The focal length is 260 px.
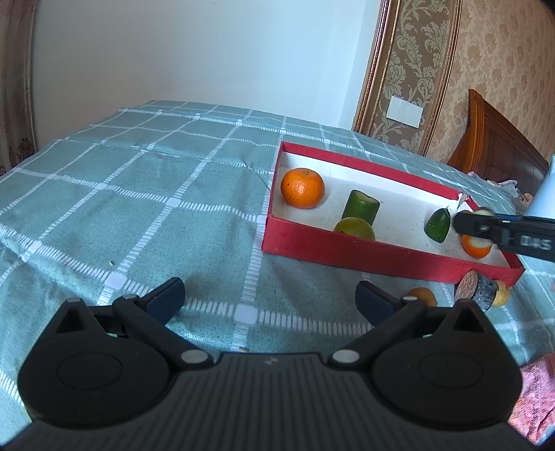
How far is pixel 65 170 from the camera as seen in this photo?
0.795ft

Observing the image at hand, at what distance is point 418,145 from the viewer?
921 millimetres

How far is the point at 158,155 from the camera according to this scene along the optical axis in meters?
0.31

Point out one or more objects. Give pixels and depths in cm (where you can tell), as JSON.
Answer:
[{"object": "brownish round fruit", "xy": [421, 294]}, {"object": "checked cloth", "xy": [121, 194], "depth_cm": 22.7}]

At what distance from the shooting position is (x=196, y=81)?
0.74 metres

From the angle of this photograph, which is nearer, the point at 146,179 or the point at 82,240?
the point at 82,240

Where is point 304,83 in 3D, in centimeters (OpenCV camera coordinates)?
(11.6, -47.1, 80.3)

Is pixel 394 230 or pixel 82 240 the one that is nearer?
pixel 82 240

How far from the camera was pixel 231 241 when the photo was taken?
0.20 metres

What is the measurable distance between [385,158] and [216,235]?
1.409 ft

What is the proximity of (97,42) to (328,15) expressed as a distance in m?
0.79

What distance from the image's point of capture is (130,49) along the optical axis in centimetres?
62.0

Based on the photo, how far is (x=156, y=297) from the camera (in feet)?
0.34

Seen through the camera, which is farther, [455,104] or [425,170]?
[455,104]

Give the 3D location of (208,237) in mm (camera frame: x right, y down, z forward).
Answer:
(-49, 14, 201)

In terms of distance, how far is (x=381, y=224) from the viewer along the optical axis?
26.5cm

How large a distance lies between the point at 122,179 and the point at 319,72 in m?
0.79

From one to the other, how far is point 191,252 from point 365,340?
5.70 inches
